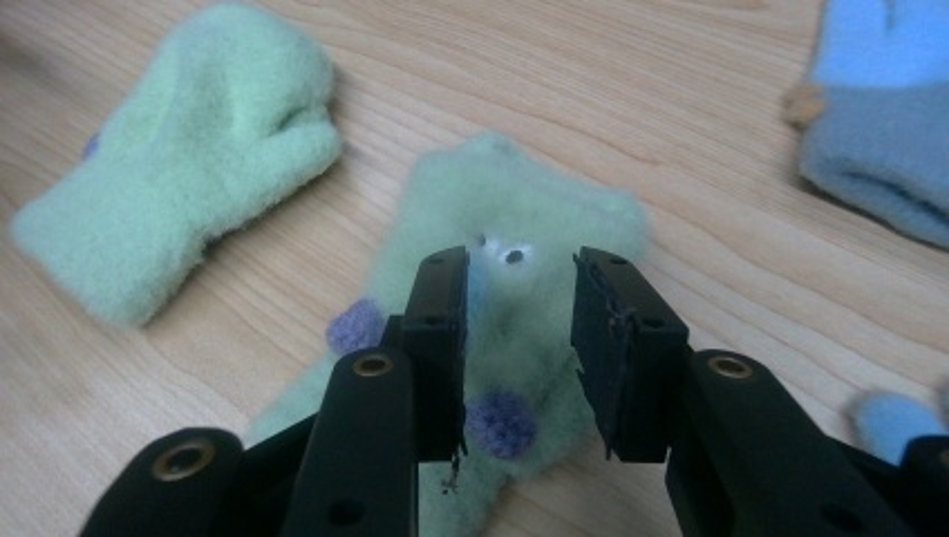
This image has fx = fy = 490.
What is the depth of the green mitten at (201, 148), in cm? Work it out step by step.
Actual size: about 10.7 cm
Opposite edges: (69, 289), (307, 37)
Size in the image = sqrt((307 - 69)^2 + (289 - 37)^2) = 347 px
Distance from the camera = focal length * actual size / size in the image = 490 * 10.7 / 347 = 15.1 cm
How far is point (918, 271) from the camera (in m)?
0.141
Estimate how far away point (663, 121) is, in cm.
17.0
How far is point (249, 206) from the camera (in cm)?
14.8
